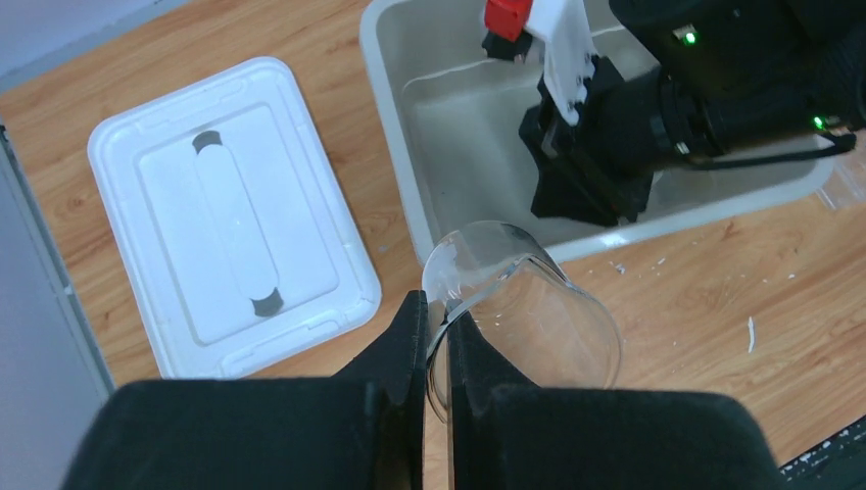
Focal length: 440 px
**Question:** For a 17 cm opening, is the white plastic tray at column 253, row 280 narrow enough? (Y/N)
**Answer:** N

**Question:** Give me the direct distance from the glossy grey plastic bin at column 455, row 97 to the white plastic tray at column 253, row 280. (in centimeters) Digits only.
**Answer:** 27.3

